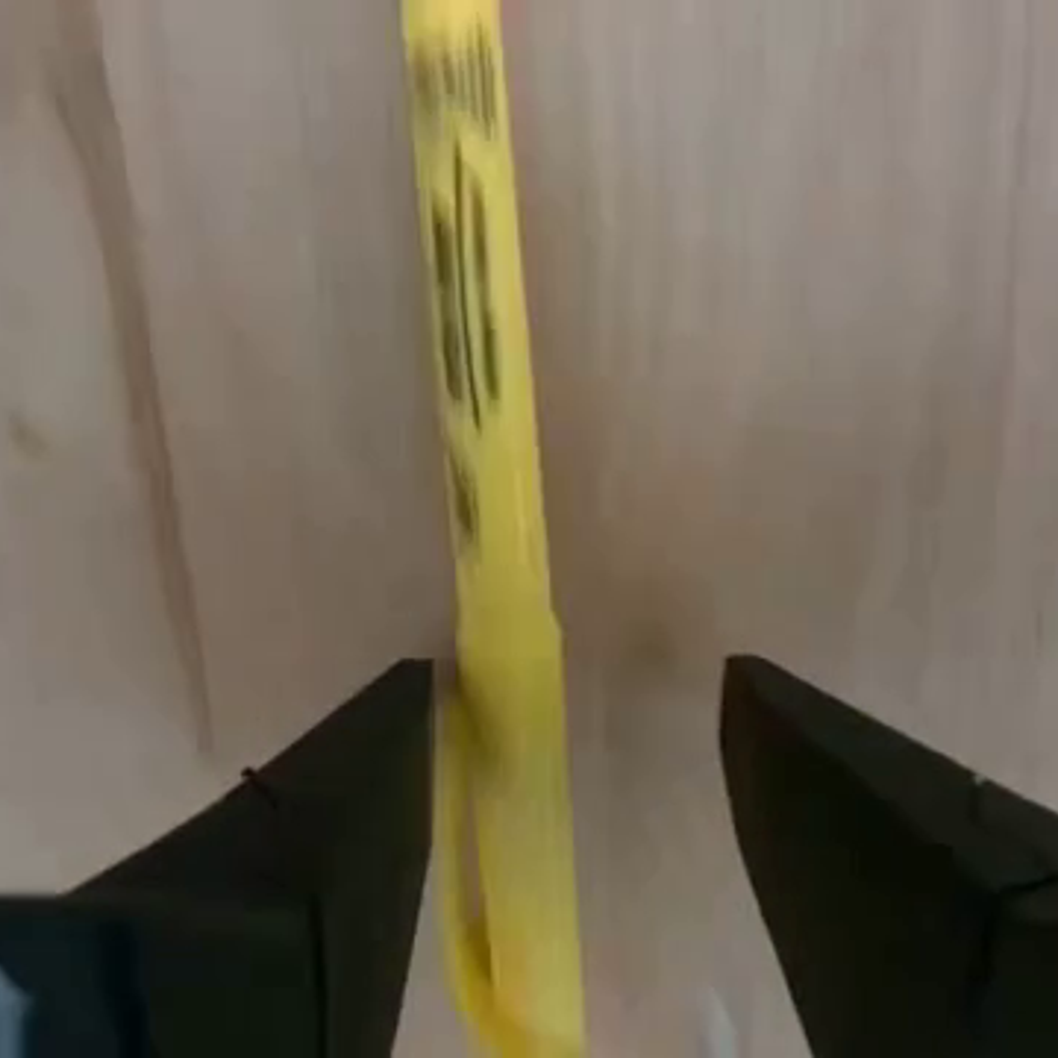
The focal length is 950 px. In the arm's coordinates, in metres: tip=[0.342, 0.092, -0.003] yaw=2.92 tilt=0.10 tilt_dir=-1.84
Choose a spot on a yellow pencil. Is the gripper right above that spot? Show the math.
Yellow pencil: pixel (486, 474)
Going straight down, the gripper lands at: (576, 691)
Gap right in the image ≈ -0.011 m
Gap up in the image ≈ 0.026 m
Image right, in the arm's axes = (cos(yaw), sin(yaw)) = (cos(2.92), sin(2.92)) = (-0.976, 0.220)
Image up, in the arm's axes = (-sin(yaw), cos(yaw)) = (-0.220, -0.976)
Move = gap right · image right + gap up · image up = -0.011 · (-0.976, 0.220) + 0.026 · (-0.220, -0.976) = (0.005, -0.028) m
Goal = tip + move = (0.342, 0.092) + (0.005, -0.028) = (0.347, 0.064) m
Length of the move = √(0.005² + (-0.028)²) = 0.028 m
Lined up (within 0.02 m)? 0.028 ≥ 0.02, so no
